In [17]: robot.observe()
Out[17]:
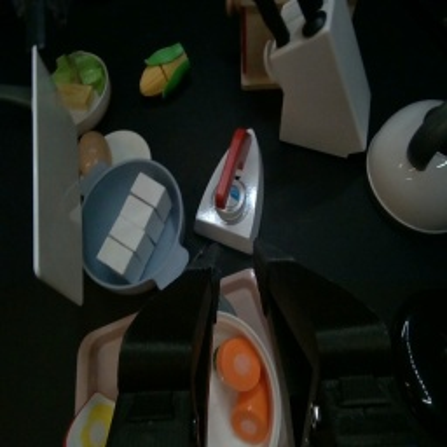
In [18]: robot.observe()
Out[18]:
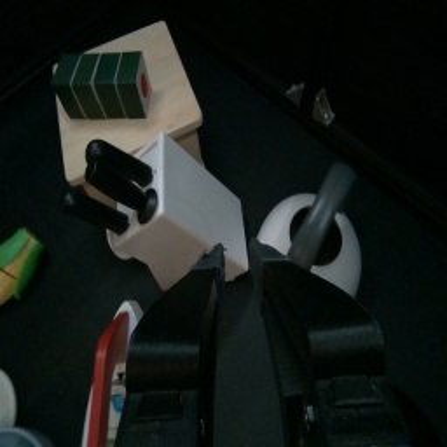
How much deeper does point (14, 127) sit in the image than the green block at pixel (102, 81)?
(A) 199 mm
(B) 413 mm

(A)

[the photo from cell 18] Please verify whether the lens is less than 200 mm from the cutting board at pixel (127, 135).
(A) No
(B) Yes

(A)

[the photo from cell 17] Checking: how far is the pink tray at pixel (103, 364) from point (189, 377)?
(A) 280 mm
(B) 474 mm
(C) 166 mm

(A)

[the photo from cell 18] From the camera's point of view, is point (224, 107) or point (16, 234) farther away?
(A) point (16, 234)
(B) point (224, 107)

(B)

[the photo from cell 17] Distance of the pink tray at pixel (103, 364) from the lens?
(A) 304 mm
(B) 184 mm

(A)

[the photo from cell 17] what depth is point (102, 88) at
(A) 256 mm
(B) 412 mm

(B)

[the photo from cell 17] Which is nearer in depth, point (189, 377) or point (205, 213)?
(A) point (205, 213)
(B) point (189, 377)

(B)

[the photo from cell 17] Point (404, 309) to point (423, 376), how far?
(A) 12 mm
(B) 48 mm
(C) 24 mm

(B)

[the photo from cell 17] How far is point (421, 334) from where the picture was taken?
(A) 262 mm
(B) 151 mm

(A)

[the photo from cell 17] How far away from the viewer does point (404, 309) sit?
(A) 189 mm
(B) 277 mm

(B)

